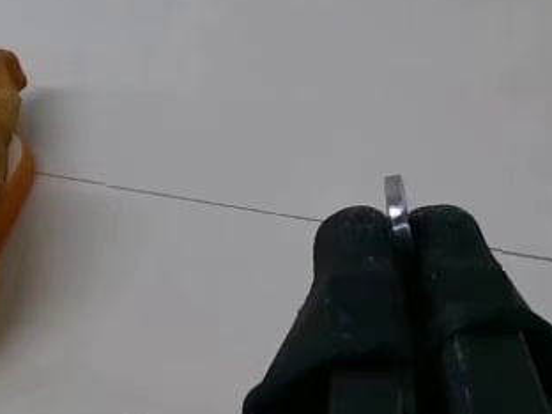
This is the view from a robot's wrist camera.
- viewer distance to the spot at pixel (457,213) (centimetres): 9
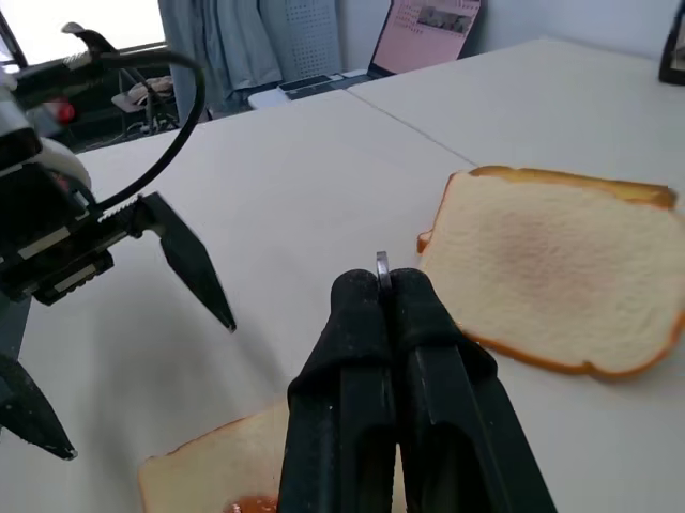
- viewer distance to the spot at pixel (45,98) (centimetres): 17
